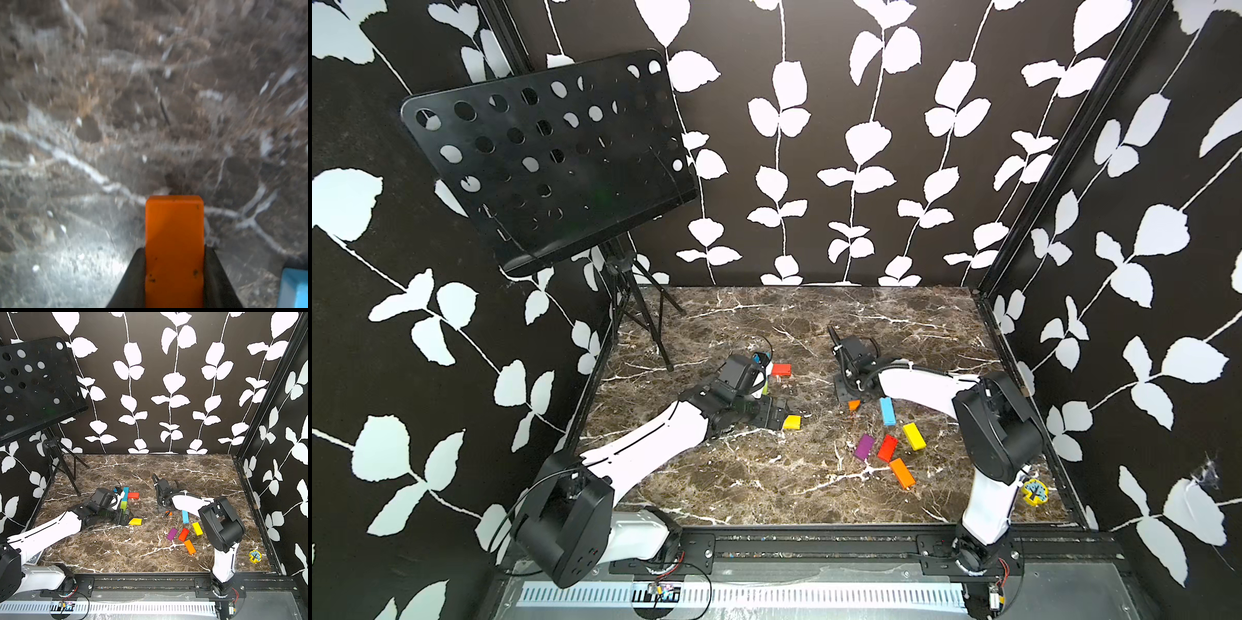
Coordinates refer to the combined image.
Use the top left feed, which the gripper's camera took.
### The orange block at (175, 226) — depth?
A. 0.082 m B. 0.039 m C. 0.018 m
A

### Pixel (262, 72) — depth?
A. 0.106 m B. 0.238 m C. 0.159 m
A

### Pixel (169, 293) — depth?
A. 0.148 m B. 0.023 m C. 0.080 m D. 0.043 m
C

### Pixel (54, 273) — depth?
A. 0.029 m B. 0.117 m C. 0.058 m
B

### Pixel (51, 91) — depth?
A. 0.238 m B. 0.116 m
B

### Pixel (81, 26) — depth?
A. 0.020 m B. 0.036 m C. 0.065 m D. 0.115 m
D

